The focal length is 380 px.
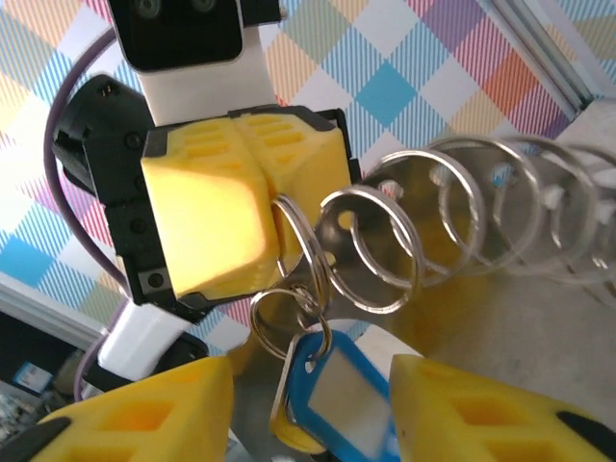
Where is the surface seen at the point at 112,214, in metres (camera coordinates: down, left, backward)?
(-0.007, 0.070, -0.137)

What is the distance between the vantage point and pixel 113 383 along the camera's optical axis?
0.408 meters

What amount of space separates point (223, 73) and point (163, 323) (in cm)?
23.5

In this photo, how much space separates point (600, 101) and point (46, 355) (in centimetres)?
126.8

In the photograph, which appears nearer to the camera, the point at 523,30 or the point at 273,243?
the point at 273,243

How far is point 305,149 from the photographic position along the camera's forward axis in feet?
0.282

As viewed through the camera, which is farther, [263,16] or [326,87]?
[326,87]

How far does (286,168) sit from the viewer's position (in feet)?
0.248

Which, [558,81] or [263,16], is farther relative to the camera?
[558,81]

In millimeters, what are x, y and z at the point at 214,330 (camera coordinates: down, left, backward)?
(223, 202, -855)

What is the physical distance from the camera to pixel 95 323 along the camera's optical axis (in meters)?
0.816

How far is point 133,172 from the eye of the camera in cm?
13.6

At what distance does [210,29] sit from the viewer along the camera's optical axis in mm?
131

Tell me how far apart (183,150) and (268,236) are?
0.038 metres

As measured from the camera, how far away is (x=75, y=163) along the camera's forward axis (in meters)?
0.199

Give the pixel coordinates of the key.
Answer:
[332,399]

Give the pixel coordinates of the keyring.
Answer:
(320, 279)

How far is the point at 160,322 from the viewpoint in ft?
1.032
